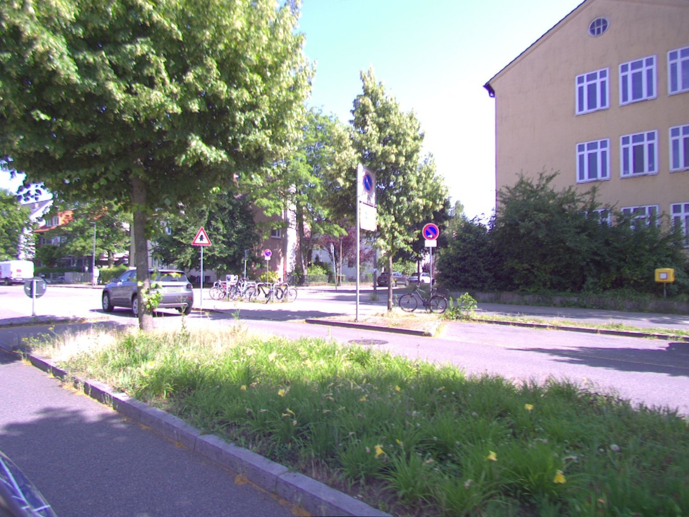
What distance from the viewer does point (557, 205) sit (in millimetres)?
16571

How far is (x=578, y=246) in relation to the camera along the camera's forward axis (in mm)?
16752

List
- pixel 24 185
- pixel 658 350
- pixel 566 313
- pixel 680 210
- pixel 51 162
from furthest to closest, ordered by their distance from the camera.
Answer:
1. pixel 680 210
2. pixel 566 313
3. pixel 658 350
4. pixel 51 162
5. pixel 24 185

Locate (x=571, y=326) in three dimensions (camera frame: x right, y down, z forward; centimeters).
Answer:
(665, 194, 1254)

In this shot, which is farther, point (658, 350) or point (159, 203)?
point (658, 350)

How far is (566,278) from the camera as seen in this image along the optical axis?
58.1ft

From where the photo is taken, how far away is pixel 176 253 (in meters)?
34.6

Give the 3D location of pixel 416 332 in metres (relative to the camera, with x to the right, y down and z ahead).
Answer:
(1.81, 1.80, 10.78)

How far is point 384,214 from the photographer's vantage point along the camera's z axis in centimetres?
1347

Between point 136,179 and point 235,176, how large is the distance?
1534mm

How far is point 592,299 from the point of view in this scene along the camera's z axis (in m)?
16.6

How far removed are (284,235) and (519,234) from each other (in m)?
31.0

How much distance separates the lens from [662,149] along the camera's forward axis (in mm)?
20337

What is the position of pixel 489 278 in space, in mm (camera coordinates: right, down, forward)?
(6540, 897, 19294)

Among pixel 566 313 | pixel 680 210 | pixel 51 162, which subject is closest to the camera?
pixel 51 162

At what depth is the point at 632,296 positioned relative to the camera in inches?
620

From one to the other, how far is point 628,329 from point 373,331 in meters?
7.07

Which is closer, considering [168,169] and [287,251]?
[168,169]

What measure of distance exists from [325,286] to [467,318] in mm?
28268

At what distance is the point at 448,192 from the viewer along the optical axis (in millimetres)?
13159

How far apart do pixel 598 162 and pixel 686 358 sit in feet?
55.3

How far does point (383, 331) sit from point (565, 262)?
395 inches

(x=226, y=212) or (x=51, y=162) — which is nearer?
(x=51, y=162)
